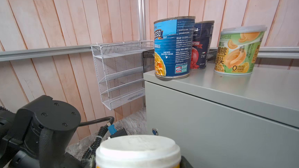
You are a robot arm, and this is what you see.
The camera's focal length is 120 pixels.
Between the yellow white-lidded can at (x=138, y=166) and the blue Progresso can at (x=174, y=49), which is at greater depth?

blue Progresso can

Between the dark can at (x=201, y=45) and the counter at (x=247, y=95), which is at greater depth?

dark can

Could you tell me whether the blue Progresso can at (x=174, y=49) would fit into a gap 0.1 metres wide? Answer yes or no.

yes

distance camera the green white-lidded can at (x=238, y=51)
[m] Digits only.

0.237

